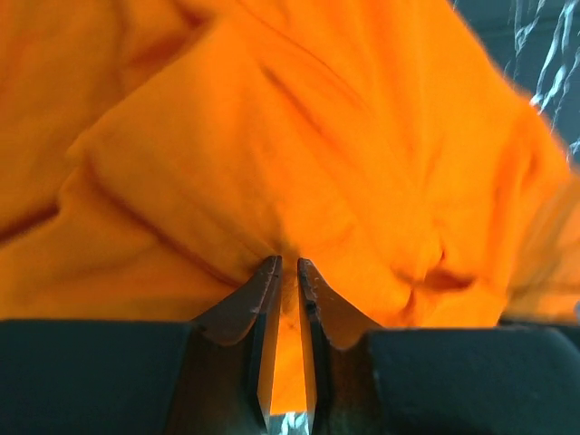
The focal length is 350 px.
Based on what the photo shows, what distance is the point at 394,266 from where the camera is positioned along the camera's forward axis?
0.19 meters

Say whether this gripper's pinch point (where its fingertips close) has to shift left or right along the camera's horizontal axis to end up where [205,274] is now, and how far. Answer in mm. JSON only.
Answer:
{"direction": "left", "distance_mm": 29}

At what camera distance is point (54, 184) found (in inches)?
3.84

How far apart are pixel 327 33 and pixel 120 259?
0.11m

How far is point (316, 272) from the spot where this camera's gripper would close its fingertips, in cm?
2.7

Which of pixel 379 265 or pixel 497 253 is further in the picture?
pixel 497 253

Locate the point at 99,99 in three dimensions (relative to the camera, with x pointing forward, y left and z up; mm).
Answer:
(99, 54, 34)

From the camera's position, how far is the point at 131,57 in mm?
100

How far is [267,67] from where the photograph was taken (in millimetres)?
123

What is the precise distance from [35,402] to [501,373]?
0.131 ft

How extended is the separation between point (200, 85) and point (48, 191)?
0.174 ft

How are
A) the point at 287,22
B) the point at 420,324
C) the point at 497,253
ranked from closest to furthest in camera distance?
the point at 287,22
the point at 420,324
the point at 497,253

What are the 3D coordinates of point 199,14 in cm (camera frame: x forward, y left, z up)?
(10.7, 2.8, 6.3)

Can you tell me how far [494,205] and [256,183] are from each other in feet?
0.63

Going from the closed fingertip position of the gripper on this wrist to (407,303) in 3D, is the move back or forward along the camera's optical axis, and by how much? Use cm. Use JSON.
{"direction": "forward", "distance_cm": 5.1}

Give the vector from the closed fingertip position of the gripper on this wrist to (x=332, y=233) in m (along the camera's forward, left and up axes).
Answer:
(0.003, -0.019, 0.014)

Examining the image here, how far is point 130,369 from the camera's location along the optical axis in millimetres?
31

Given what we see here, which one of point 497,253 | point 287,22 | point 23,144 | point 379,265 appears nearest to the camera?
point 23,144

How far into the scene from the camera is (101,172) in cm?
10.2

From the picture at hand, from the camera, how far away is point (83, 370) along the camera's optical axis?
31 mm

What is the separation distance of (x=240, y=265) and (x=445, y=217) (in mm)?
134

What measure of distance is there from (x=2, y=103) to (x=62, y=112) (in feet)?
0.04

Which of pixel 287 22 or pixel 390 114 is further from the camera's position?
pixel 390 114

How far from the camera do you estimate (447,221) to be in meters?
0.21

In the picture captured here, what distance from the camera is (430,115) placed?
175mm

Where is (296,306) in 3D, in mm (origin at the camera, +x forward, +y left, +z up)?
(150, -2, -36)

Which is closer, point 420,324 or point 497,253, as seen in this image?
point 420,324
